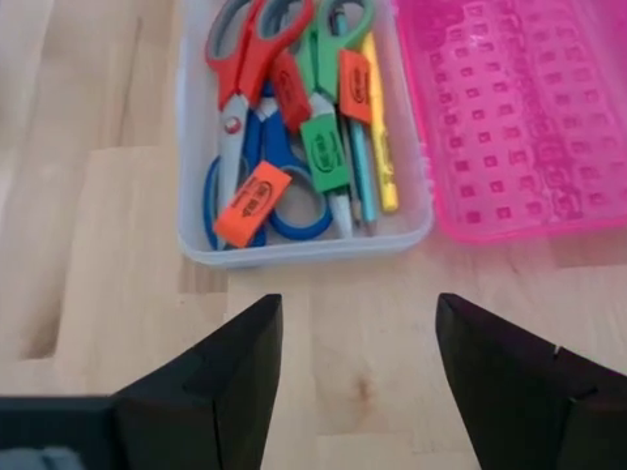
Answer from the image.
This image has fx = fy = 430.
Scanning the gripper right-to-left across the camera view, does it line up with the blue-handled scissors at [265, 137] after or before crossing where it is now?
after
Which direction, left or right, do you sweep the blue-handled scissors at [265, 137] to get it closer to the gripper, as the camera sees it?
right
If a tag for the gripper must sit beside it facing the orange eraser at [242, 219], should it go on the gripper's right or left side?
left
